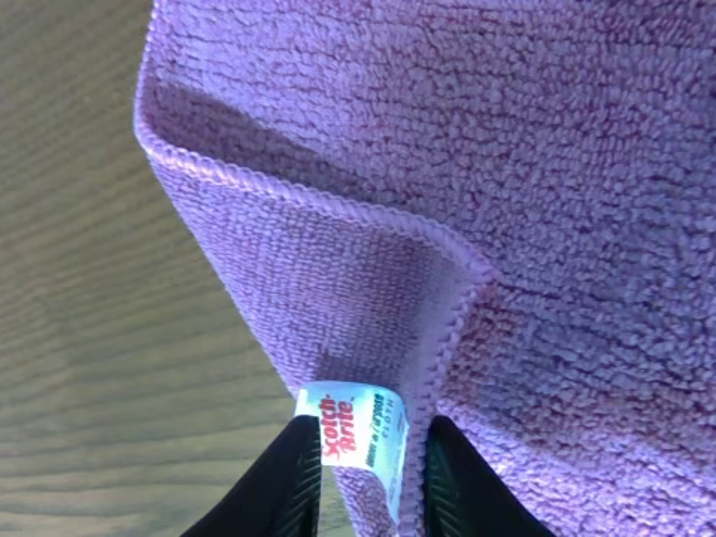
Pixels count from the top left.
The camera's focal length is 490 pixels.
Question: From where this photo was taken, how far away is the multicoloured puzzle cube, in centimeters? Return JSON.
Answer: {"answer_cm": null}

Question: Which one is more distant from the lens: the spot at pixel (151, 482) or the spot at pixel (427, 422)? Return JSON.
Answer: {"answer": "spot at pixel (151, 482)"}

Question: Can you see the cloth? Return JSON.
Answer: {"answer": true}

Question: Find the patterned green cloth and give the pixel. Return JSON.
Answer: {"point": null}

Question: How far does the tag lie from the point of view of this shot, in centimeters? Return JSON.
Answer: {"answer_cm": 10.2}

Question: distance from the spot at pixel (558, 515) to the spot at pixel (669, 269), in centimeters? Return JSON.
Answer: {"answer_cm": 5.8}

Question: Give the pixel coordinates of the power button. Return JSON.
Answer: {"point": null}

